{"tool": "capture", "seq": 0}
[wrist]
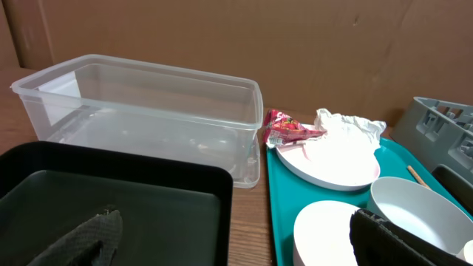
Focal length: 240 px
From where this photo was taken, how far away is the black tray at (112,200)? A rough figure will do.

11 in

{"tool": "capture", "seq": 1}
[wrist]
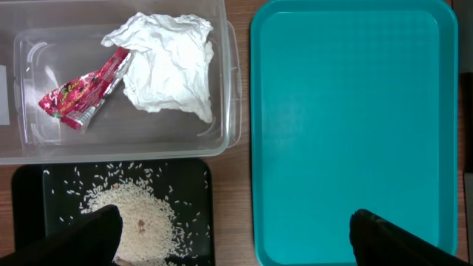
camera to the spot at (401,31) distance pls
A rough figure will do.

14 in

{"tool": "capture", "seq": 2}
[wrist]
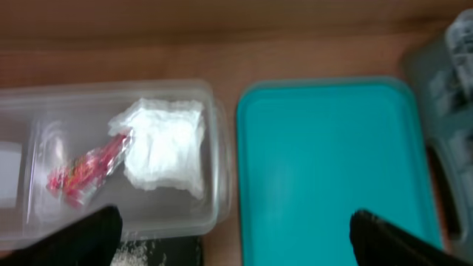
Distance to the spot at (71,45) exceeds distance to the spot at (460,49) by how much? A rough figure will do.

4 in

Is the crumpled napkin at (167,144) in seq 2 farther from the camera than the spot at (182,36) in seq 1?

Yes

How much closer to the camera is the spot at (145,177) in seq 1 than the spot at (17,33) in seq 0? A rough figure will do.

8 in

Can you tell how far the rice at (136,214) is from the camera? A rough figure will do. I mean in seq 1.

14 in

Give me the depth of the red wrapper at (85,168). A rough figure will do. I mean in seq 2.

14 in

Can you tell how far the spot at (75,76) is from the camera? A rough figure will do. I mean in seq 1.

14 in

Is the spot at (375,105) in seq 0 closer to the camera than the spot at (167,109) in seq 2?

No

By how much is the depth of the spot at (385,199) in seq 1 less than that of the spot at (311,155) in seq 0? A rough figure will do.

3 in

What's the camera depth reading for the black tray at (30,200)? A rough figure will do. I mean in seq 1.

14 in

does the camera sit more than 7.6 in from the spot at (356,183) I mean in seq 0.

Yes

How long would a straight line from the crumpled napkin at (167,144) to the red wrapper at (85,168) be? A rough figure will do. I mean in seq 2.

5 in

